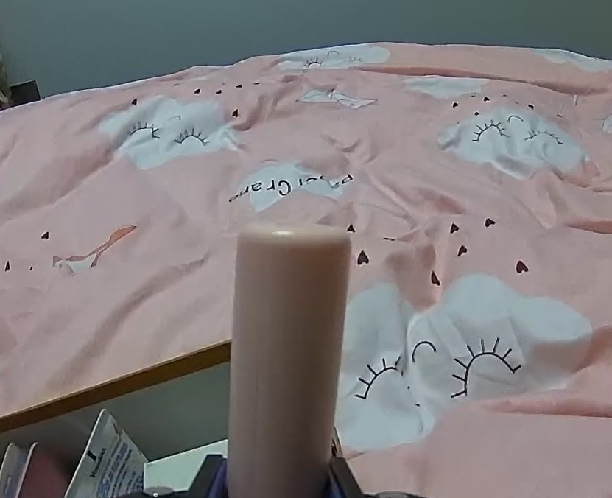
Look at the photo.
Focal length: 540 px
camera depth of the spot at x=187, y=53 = 210 centimeters.
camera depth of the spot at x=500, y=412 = 33 centimeters.
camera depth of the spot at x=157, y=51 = 209 centimeters.
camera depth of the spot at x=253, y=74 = 110 centimeters.
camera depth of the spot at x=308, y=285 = 10 centimeters.
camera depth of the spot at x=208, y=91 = 94 centimeters.
